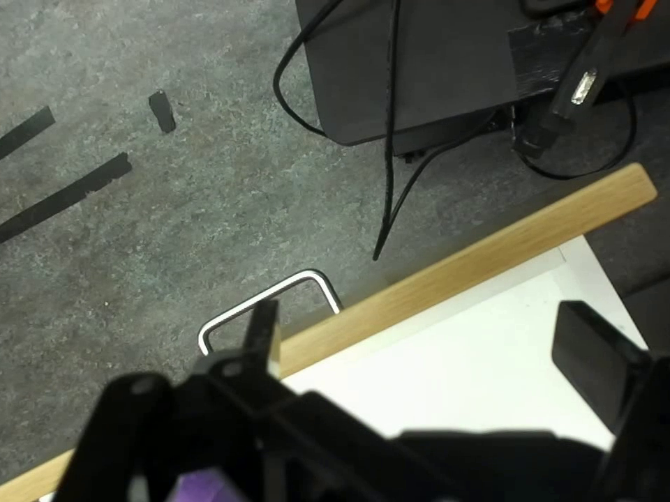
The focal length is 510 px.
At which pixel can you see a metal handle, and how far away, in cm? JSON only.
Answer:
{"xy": [237, 311], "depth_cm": 36.7}

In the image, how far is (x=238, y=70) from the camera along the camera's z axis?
1.12 meters

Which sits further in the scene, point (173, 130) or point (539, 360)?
point (173, 130)

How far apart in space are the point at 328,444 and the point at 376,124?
0.938ft

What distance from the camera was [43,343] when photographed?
4.418 ft

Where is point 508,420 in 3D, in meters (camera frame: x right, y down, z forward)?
(0.116, 0.114, 0.348)

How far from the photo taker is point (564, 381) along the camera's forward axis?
1.102 ft

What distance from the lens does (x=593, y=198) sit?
232 mm

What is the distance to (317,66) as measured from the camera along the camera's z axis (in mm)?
350

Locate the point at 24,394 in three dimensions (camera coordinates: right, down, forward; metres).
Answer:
(-0.854, 0.394, 1.376)

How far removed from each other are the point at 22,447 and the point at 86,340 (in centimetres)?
38.4

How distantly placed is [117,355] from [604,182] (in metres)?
1.29

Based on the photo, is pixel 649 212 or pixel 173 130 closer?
pixel 649 212

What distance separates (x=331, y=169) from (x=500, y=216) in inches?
13.94

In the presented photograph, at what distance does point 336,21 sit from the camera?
1.130 feet

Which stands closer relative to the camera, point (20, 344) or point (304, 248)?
point (304, 248)

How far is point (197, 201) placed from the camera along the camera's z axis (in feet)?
3.87

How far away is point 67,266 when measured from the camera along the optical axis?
4.268 ft

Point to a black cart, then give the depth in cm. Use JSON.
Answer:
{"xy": [412, 76], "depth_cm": 33.7}
